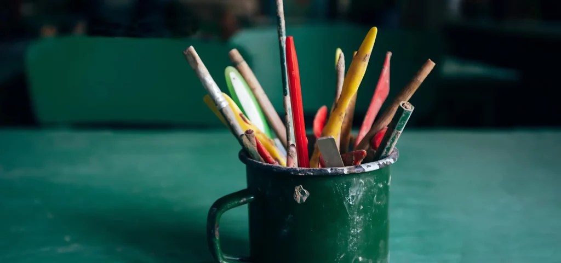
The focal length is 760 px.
Less than 20 centimeters from the camera: is that where the wooden dowel at pixel (219,101) is? Return a boolean.
False

Need depth of the red pointed tool at pixel (296,103) from the camera.
About 43.4 centimeters.

How long would a straight line from the yellow plastic tool at pixel (347,92) to the red pointed tool at pixel (296,103) be?
I get 3.0 centimeters.

